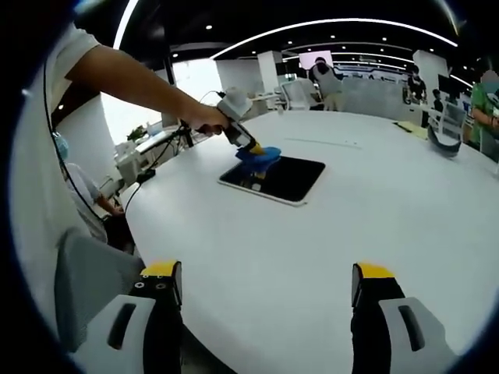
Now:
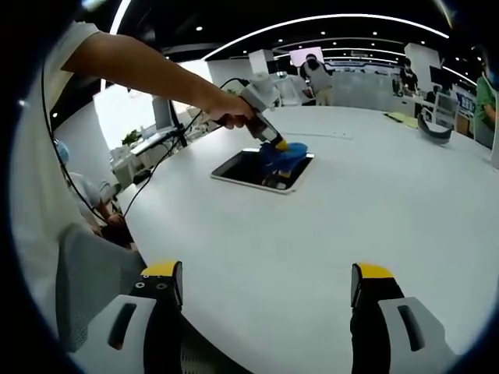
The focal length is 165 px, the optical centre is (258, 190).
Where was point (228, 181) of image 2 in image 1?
[231, 187]
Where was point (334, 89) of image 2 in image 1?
[343, 94]
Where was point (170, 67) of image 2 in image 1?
moved
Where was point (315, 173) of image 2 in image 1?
[326, 183]
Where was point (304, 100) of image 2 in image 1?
[312, 103]
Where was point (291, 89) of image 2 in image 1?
[299, 92]
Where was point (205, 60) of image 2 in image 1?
[213, 59]
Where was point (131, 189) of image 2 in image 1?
[134, 187]
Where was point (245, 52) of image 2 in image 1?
[253, 53]
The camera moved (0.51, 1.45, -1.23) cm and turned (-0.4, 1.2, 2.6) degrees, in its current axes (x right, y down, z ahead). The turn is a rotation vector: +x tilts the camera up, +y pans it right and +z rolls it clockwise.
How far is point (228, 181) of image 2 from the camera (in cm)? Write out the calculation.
Match in image 1: (231, 187)
Lens distortion: small
With the camera's turn undone = (231, 187) rotated by (0.4, -1.2, -2.6) degrees = (227, 187)
Parallax in y = 187 - 181 = 6 px, too small to triangulate
Estimated depth ≈ 38.0 cm
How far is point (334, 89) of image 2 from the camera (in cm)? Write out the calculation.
Match in image 1: (343, 94)
Lens distortion: too large to triangulate
Estimated depth ≈ 92.7 cm
